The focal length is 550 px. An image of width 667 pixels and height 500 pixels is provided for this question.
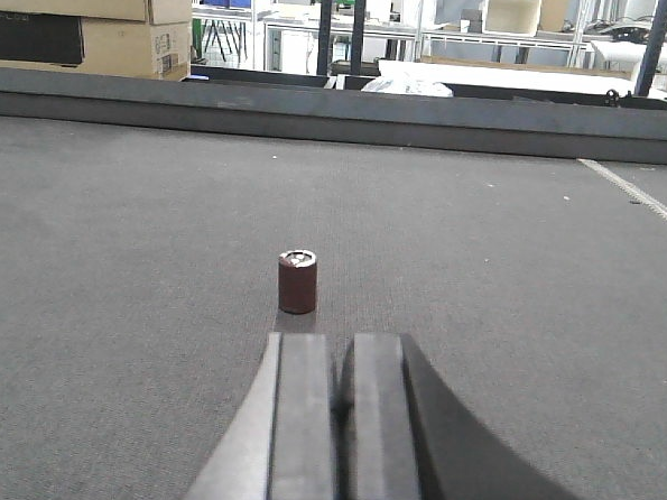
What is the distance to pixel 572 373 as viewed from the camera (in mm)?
380

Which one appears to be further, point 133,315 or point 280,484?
point 133,315

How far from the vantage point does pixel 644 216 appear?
0.67 m

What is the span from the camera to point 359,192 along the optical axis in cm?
67.8

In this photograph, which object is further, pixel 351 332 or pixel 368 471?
pixel 351 332

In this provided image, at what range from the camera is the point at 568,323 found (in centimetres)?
43.6

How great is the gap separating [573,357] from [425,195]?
32.4 centimetres

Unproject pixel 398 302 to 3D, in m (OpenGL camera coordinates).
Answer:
(0.052, -0.042, -0.445)

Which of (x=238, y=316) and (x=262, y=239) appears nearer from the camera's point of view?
(x=238, y=316)

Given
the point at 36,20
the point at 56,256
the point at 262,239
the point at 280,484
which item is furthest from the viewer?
the point at 36,20

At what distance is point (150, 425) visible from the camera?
0.31 m

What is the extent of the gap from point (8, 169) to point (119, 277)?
0.33 m

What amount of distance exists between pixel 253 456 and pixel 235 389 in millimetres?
267

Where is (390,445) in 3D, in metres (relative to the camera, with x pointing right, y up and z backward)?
(0.009, -0.029, -0.084)

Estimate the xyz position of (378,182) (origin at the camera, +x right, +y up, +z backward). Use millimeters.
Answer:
(58, 88, -717)

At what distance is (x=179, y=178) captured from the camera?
68.5 cm

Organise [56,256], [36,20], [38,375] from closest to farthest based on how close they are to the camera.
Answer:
[38,375] < [56,256] < [36,20]

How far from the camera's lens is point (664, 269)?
53.9 centimetres

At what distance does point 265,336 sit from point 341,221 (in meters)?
0.23

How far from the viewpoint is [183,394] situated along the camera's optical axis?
33.2cm

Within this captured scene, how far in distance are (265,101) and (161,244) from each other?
0.43m

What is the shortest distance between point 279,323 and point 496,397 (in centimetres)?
15.5

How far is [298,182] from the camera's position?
0.70 meters
